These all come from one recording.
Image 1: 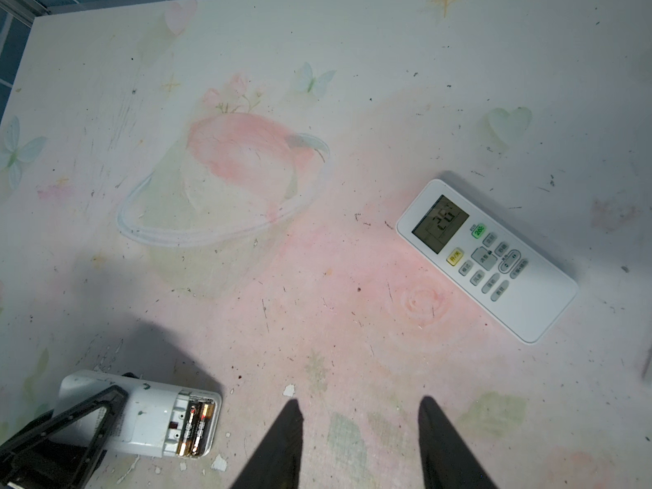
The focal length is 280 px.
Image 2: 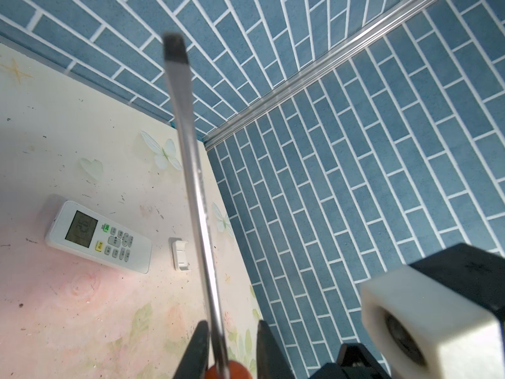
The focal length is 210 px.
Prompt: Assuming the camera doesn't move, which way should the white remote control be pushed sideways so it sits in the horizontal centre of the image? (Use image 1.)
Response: left

